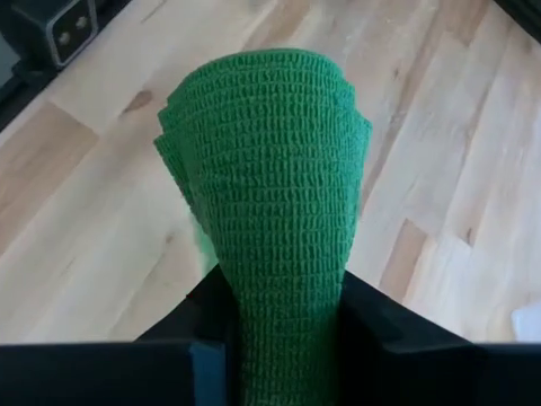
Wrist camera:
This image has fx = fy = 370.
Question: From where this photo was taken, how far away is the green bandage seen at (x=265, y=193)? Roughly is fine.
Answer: Around 0.08 m.

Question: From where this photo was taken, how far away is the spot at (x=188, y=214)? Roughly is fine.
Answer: Around 0.28 m.

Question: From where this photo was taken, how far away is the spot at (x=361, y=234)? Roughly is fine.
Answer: Around 0.34 m.

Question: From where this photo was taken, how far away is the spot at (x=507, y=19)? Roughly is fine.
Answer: Around 0.51 m.

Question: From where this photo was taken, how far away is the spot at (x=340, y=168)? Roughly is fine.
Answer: Around 0.08 m.

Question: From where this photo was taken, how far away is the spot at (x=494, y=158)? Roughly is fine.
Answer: Around 0.44 m.

